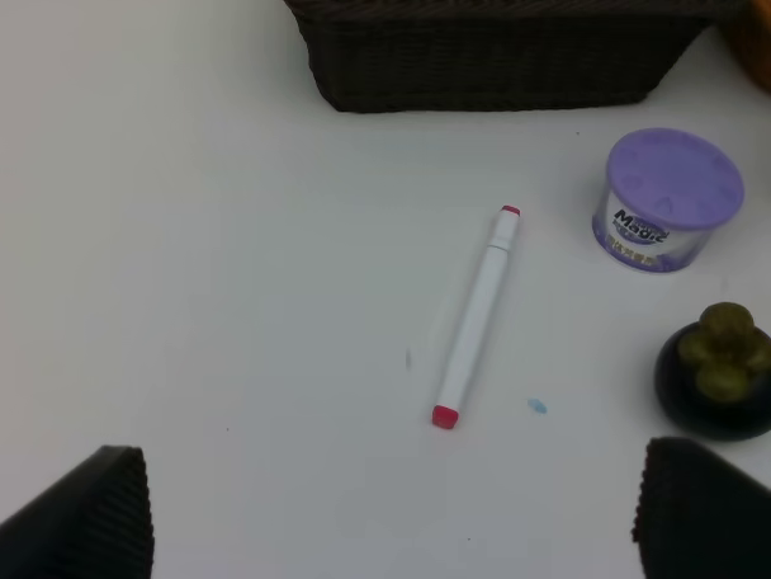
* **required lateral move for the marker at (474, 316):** Right.
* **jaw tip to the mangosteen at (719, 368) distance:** 16.1 inches.
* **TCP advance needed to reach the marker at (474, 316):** 15.3 inches.
